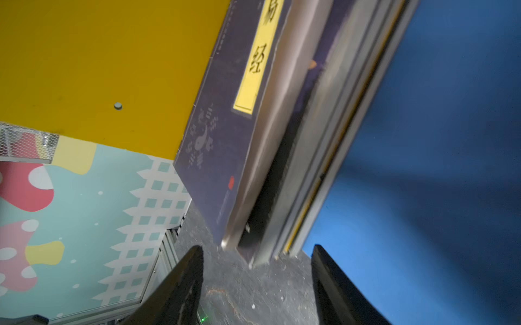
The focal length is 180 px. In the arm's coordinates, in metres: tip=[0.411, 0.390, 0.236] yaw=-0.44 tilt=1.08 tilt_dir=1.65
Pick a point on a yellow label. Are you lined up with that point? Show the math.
Yellow label: pixel (268, 22)
Going straight down, the gripper lands at: (314, 252)
Gap right in the picture ≈ 0.027 m (measured in the arm's xy plane; from this camera angle, the point appears left of the landing spot)
Gap up in the picture ≈ 0.132 m
Picture right, in the arm's axes = (cos(yaw), sin(yaw)) = (cos(-0.44), sin(-0.44)) = (0.905, -0.426)
Picture up, in the arm's axes = (-sin(yaw), cos(yaw)) = (0.426, 0.905)
Move = gap right * picture right + gap up * picture up = 0.027 * (0.905, -0.426) + 0.132 * (0.426, 0.905) = (0.081, 0.108) m
Goal = tip + move = (0.411, 0.390) + (0.081, 0.108) = (0.492, 0.498) m
Distance to move = sqrt(0.081^2 + 0.108^2) = 0.135 m
Lined up (within 0.02 m)? 0.135 >= 0.02, so no
